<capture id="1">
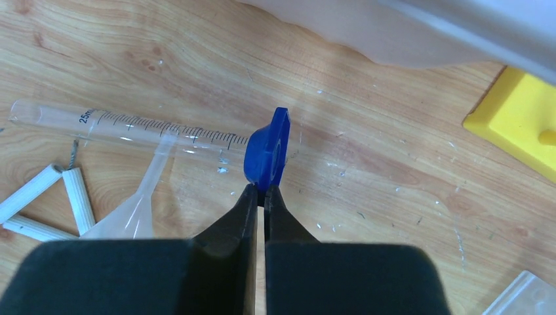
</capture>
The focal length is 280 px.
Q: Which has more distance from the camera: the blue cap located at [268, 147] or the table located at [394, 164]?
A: the table
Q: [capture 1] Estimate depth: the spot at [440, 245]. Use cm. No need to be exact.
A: 20 centimeters
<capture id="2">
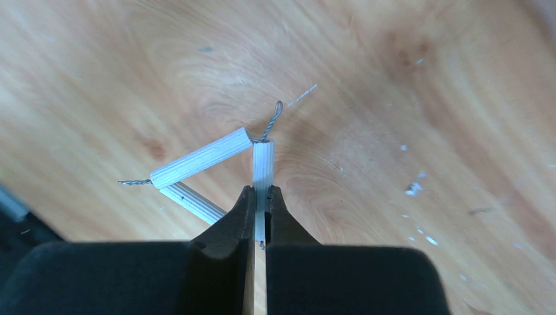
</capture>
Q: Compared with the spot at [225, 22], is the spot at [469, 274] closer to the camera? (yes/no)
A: no
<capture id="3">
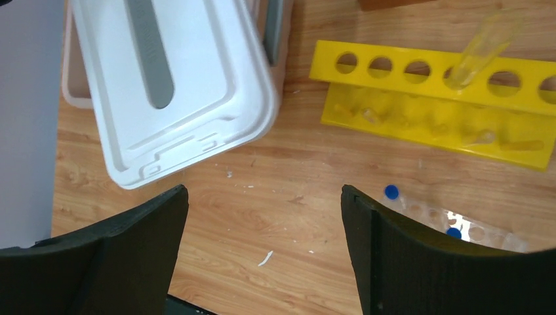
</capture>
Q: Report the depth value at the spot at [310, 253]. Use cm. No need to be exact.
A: 38 centimeters
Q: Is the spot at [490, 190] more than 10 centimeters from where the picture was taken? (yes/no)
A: yes
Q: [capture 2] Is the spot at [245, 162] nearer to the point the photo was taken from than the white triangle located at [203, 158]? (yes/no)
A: no
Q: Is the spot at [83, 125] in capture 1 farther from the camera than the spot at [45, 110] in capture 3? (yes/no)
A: no
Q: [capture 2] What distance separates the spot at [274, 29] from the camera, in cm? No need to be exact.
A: 16 centimeters
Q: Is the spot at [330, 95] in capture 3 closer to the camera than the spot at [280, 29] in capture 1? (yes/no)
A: no
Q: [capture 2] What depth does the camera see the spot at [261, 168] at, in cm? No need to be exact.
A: 14 centimeters
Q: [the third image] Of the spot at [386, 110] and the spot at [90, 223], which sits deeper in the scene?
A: the spot at [90, 223]
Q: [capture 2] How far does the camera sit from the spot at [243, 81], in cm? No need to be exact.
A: 17 centimeters
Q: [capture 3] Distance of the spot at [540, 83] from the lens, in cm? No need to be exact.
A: 22 centimeters
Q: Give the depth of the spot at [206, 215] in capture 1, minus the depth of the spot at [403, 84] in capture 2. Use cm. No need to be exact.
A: 4 centimeters
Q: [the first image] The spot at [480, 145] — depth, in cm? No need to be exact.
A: 19 centimeters
